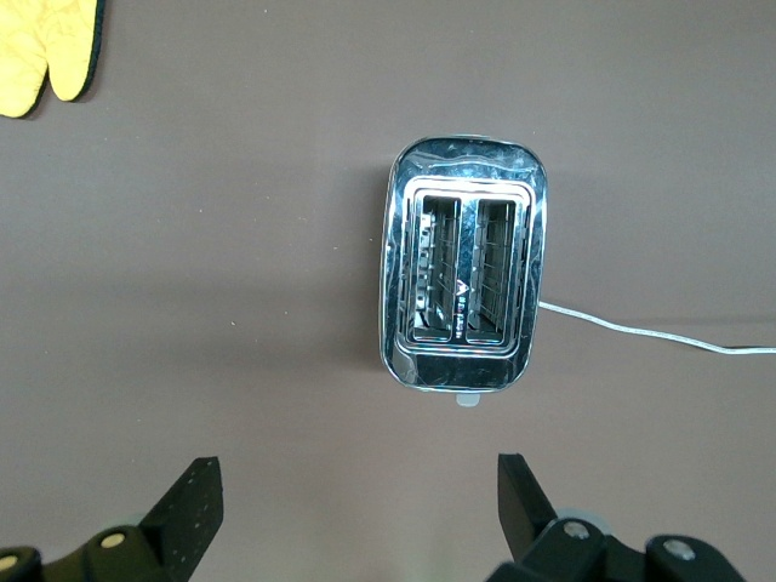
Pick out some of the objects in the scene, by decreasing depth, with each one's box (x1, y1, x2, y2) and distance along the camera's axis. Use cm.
yellow oven mitt: [0, 0, 104, 118], 57.1 cm
silver metal toaster: [380, 136, 547, 396], 44.2 cm

